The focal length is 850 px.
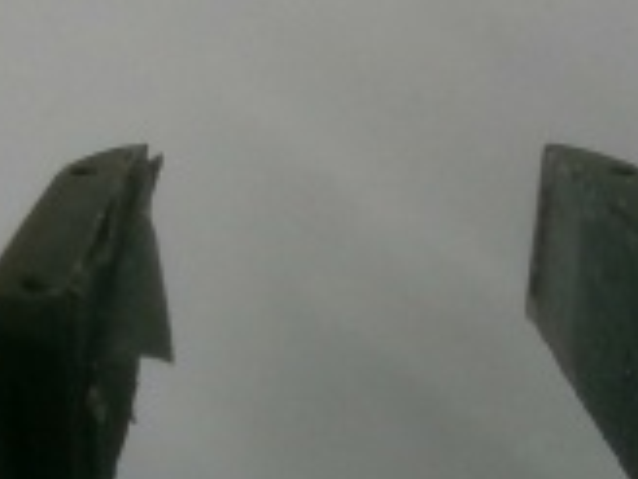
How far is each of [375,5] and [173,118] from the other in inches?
2.02

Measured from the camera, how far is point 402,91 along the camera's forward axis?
0.18 metres

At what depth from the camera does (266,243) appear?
6.64 inches

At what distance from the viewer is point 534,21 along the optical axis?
18.3cm

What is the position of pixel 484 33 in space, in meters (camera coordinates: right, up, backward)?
(0.036, 0.045, -0.182)

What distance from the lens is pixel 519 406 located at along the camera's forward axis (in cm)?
16.1

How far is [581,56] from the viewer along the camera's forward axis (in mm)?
180

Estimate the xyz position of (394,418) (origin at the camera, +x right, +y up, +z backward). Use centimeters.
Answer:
(1.4, -3.2, -16.0)

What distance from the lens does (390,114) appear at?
0.580 feet

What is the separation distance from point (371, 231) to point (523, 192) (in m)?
0.03

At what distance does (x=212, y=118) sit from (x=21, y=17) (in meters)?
0.05

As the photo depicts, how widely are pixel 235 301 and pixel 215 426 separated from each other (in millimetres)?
23

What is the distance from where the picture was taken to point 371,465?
0.16 m

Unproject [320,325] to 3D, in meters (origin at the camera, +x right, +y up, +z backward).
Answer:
(0.000, -0.016, -0.164)

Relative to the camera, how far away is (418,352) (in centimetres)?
16.3

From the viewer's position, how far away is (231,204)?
6.72 inches

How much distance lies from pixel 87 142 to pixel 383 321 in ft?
0.23

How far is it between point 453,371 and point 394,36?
0.07m
